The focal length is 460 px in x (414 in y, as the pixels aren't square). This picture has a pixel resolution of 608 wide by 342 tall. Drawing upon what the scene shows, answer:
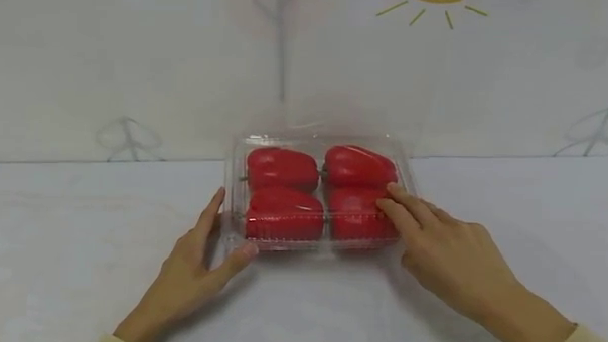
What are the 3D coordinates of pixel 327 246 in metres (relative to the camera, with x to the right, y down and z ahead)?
(0.025, 0.095, 0.545)

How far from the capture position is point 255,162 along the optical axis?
1.847 feet

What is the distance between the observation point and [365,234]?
21.08 inches

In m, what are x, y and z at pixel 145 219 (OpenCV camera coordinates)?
(-0.204, 0.069, 0.582)

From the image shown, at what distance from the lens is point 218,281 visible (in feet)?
1.56

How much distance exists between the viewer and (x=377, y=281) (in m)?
0.53

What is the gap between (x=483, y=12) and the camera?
0.51 meters

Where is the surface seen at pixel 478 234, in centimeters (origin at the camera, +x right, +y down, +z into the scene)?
(15.5, 6.2, 44.2)

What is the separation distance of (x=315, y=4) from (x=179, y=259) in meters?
0.33

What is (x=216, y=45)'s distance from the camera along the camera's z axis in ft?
1.67

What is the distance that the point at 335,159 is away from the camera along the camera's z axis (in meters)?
0.59

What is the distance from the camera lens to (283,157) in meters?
0.57

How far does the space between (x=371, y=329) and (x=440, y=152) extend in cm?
29.2

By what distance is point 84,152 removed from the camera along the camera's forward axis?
0.62 metres

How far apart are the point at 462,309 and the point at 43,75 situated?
52.1 cm
